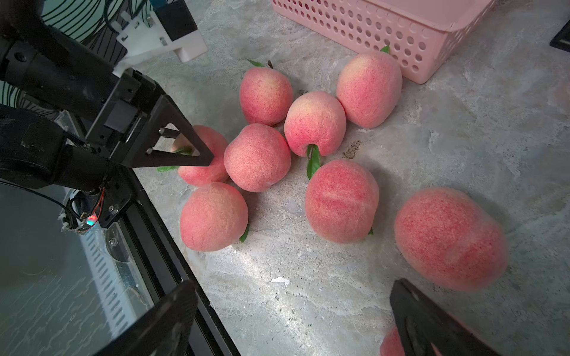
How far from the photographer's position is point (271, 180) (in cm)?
23.5

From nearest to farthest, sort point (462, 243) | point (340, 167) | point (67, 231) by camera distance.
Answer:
1. point (462, 243)
2. point (340, 167)
3. point (67, 231)

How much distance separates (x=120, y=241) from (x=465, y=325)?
0.443m

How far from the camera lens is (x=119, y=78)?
0.183 metres

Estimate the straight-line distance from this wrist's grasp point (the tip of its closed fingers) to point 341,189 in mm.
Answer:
104

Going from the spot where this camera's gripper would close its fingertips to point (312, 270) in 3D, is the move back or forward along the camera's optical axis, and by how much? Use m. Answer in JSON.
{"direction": "forward", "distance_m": 0.134}

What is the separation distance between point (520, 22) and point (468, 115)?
0.462 ft

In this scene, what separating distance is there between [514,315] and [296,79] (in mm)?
351

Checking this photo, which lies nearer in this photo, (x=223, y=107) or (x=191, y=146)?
(x=191, y=146)

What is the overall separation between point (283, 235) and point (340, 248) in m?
0.068

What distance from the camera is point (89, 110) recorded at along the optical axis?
0.181 m

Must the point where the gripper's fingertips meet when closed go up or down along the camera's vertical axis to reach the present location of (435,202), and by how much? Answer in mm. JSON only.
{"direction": "up", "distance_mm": 32}

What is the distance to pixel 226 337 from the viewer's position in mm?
235

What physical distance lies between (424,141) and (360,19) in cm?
16.7

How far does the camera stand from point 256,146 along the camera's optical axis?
22.0 cm

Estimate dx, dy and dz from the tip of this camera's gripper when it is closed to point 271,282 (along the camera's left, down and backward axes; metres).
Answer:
(0.021, 0.067, -0.142)

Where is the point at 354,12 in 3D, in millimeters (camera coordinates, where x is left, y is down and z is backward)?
(-83, -194, -253)

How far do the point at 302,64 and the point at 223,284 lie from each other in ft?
1.069

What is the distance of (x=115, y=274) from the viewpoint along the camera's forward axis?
0.294 m

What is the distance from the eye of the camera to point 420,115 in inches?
9.69

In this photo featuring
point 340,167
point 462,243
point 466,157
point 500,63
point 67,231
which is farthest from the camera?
point 67,231

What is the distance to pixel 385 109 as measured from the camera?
0.224 metres

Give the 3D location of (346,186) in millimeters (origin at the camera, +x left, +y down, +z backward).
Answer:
(-52, 9, -179)

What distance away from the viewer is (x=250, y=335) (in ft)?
0.747

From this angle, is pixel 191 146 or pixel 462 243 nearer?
pixel 462 243

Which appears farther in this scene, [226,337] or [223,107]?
[223,107]

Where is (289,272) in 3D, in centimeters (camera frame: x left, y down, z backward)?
(-0.1, 10.5, -23.5)
